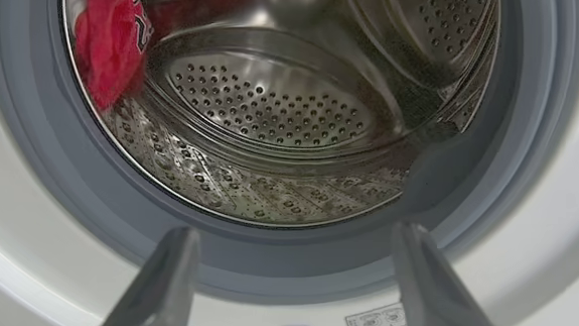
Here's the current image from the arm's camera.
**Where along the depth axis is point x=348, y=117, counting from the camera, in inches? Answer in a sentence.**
The z-distance from the camera to point x=348, y=117 is 28.6 inches.

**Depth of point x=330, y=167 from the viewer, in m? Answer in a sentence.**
Seen from the camera, point x=330, y=167 lies at a depth of 0.750 metres.

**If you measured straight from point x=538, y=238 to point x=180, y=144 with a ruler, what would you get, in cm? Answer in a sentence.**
The distance from point x=538, y=238 to point x=180, y=144 is 49.7 centimetres.

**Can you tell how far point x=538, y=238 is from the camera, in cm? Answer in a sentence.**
Along the camera's viewing axis, point x=538, y=238 is 33.1 centimetres out.

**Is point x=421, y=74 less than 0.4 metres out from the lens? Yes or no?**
no

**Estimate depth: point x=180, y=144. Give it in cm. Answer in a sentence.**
From the lens, point x=180, y=144 is about 70.3 centimetres away.

